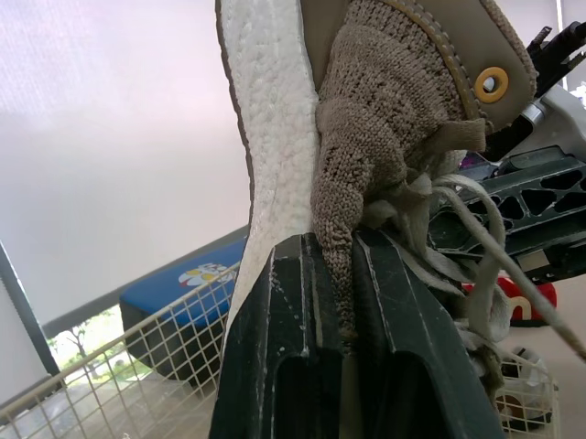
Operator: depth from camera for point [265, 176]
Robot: Roughly 0.113 metres
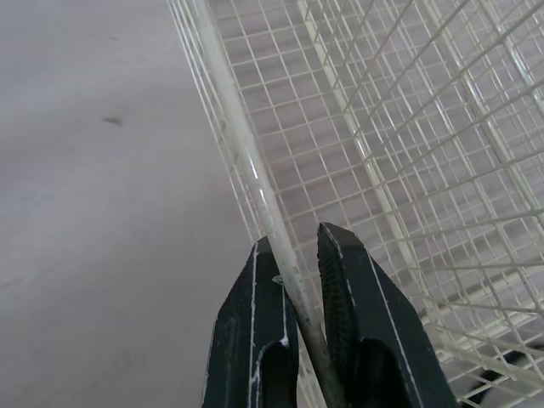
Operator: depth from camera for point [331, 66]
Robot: Roughly 0.193 metres
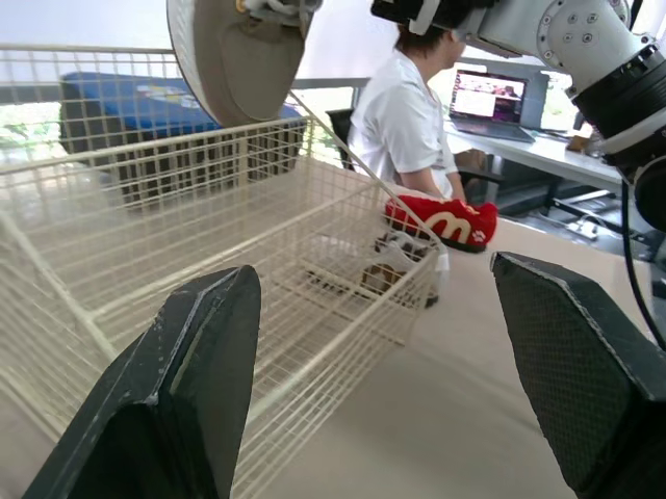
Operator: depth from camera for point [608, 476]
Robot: Roughly 0.062 metres
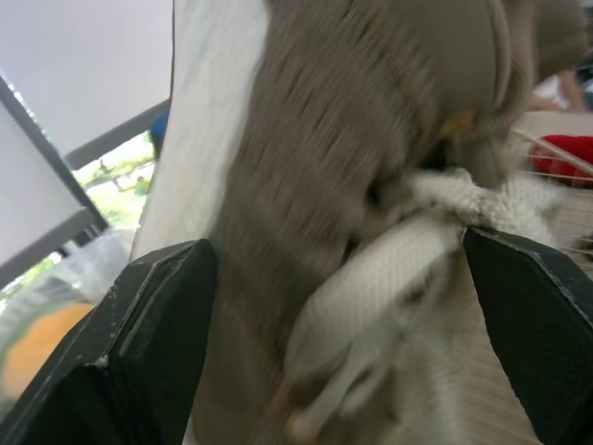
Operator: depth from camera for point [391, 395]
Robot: Roughly 0.114 metres
